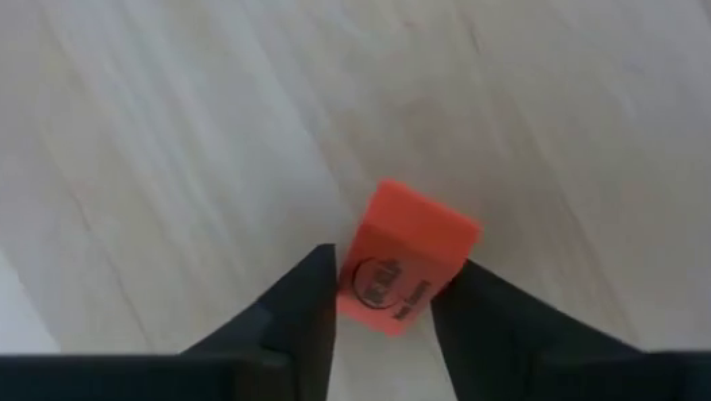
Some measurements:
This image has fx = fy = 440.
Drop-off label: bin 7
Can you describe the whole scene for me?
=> A camera looks past two dark gripper fingers toward a pale, wood-look surface. A small orange-red block with dark printing on it sits between the fingertips. The image is a little blurry, and no other loose items are in view.
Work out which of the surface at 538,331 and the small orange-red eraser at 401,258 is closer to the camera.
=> surface at 538,331
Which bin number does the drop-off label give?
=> The label gives bin 7.
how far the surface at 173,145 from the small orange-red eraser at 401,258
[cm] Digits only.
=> 6.7
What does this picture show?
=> It shows a small orange-red block with dark print between two black gripper fingers, above a light wood-grain surface.
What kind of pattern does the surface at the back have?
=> It has a pale wood-grain pattern with soft diagonal streaks.
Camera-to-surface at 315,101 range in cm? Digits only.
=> 10.9
